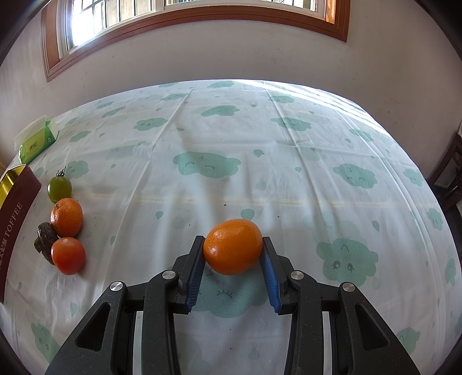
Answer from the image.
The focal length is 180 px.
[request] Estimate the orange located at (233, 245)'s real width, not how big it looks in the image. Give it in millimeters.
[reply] 36 mm
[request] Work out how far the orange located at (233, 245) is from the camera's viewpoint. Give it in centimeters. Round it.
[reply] 10 cm
